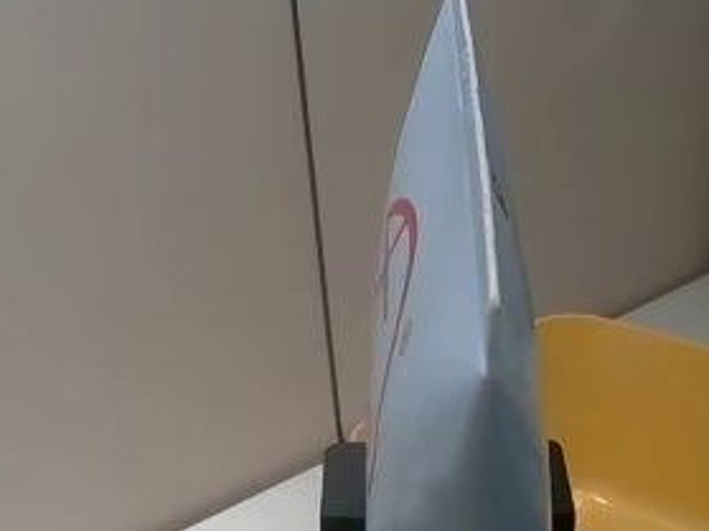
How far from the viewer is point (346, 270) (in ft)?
2.235

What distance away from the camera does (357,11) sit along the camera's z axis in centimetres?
62.7

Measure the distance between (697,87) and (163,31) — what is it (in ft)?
1.743

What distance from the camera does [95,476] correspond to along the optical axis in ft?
1.888

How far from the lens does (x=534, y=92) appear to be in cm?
74.9

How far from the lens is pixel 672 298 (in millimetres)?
926

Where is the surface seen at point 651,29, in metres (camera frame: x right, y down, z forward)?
(0.241, -0.190, 0.816)

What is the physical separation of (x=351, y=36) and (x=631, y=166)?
33.3 centimetres

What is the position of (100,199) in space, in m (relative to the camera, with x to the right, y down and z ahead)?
(-0.133, -0.034, 0.540)

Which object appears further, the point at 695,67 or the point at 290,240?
the point at 695,67

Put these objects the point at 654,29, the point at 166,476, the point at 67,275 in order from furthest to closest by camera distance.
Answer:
the point at 654,29, the point at 166,476, the point at 67,275

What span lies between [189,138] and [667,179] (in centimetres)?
49.7

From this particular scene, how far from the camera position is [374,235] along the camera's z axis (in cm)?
69.0

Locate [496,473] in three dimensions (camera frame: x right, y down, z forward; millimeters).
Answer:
(17, 25, 117)

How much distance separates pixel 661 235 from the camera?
0.918 meters

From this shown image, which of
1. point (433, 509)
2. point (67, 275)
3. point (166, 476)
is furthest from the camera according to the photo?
point (166, 476)

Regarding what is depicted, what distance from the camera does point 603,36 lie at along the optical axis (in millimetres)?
776

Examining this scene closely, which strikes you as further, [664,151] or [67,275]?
[664,151]

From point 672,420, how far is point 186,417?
0.946 feet

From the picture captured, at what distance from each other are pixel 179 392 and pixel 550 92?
1.179 ft

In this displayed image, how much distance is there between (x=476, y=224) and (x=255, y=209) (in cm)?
50.2

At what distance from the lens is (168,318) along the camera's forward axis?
59.0cm

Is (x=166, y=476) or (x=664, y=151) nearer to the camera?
(x=166, y=476)
